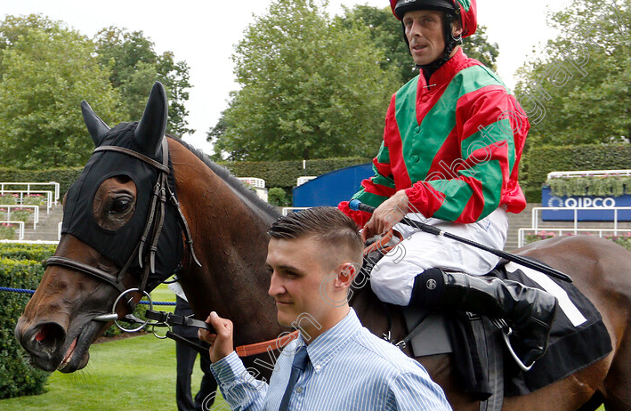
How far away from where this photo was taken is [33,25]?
3923 centimetres

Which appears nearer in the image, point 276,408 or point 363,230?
point 276,408

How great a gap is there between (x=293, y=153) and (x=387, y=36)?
10020 millimetres

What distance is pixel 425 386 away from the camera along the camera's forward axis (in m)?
1.05

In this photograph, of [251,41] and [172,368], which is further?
[251,41]

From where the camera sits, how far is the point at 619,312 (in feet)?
8.78

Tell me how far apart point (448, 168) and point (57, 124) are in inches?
1068

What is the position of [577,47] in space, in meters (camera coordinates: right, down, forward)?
(1.15, -0.70, 2.62)

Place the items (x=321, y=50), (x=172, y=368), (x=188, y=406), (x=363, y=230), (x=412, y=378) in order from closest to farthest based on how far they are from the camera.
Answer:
1. (x=412, y=378)
2. (x=363, y=230)
3. (x=188, y=406)
4. (x=172, y=368)
5. (x=321, y=50)

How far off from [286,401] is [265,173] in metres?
24.0

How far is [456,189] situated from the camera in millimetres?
2027

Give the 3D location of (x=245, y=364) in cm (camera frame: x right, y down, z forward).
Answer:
(-24, 54, 208)

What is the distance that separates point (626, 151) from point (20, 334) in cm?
2042

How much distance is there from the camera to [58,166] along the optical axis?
1117 inches

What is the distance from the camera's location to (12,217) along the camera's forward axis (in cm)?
1935

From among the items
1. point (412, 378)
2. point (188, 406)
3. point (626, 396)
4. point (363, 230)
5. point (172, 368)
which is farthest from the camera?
point (172, 368)

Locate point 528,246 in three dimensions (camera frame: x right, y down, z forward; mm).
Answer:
(1122, 218, 3151)

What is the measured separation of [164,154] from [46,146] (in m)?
28.2

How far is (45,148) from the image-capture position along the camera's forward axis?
2753 centimetres

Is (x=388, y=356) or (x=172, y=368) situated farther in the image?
(x=172, y=368)

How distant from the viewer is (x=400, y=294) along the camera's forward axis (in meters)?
1.99

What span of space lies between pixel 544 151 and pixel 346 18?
55.1 ft

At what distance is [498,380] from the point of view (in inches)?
85.1
